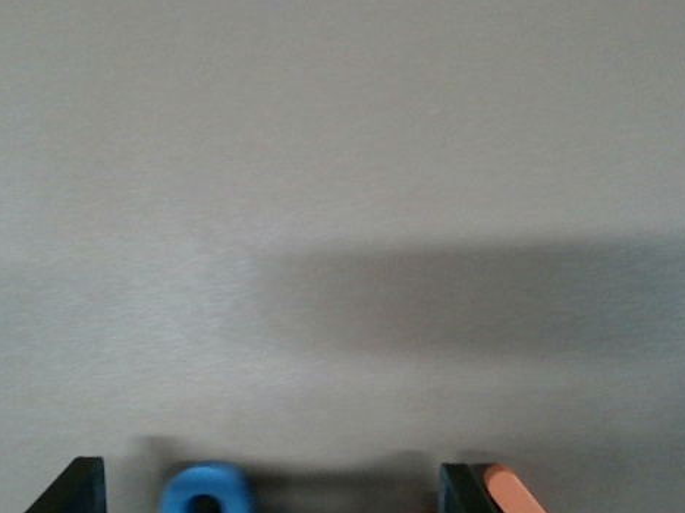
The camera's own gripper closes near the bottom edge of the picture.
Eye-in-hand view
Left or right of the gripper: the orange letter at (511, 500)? right
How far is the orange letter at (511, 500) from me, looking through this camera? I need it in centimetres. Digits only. 14.3
